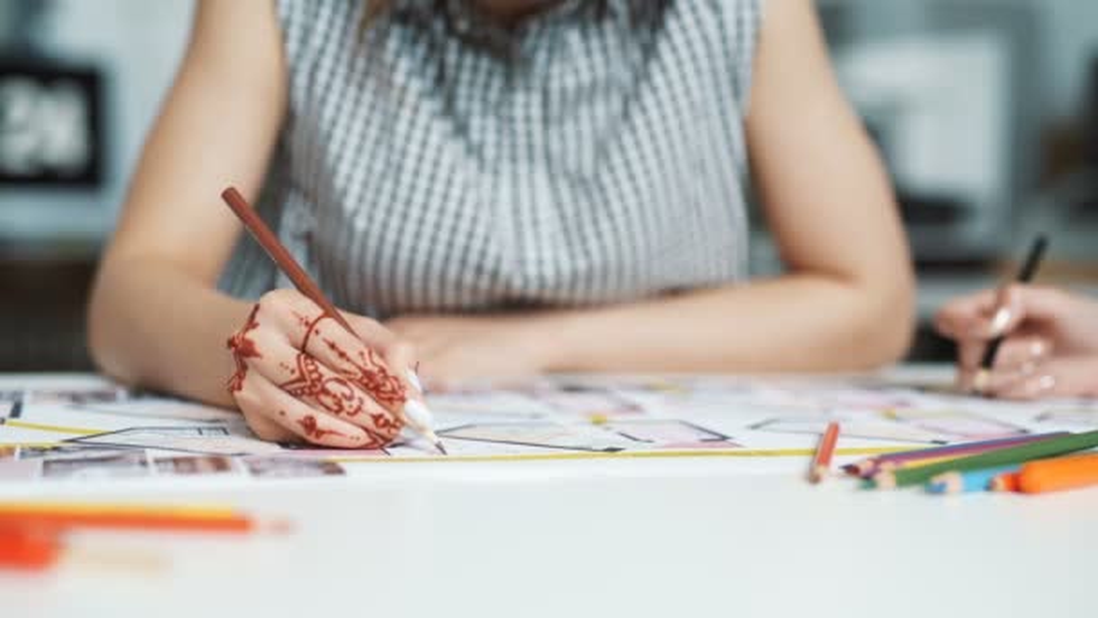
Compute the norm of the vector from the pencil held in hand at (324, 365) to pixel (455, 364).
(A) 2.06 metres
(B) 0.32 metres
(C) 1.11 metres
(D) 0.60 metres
B
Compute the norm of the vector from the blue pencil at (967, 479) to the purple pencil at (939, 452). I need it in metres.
0.04 metres
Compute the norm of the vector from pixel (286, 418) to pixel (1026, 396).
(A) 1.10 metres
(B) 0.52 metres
B
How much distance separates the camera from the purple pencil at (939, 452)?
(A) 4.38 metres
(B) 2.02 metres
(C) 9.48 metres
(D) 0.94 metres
D
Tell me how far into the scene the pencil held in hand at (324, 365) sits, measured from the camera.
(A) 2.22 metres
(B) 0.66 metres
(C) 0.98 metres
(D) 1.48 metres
C
